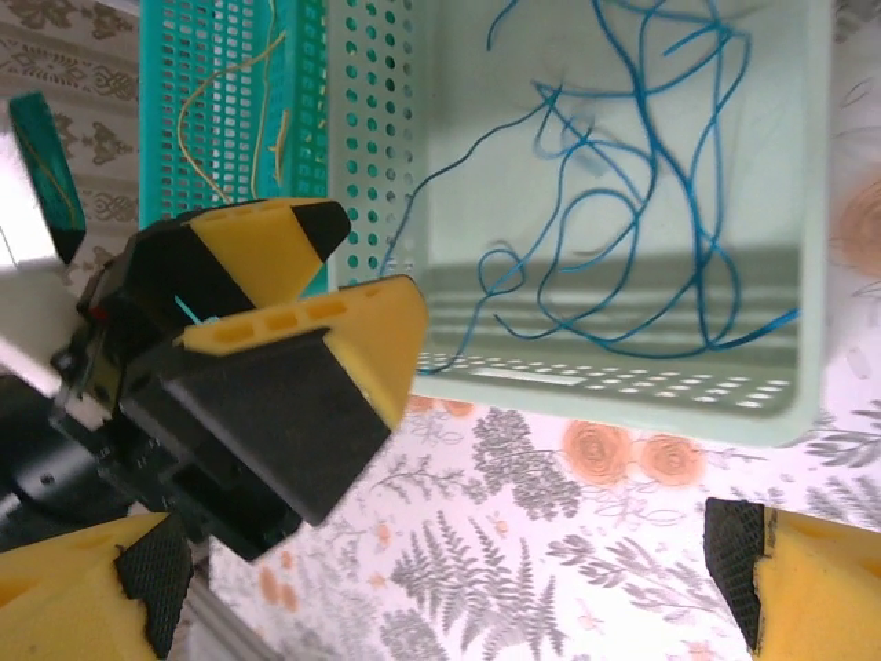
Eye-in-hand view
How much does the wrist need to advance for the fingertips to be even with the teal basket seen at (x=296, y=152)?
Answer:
About 26.3 cm.
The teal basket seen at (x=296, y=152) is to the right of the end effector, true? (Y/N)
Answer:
N
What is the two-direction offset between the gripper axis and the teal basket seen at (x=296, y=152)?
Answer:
Left by 8.7 cm; up by 3.3 cm.
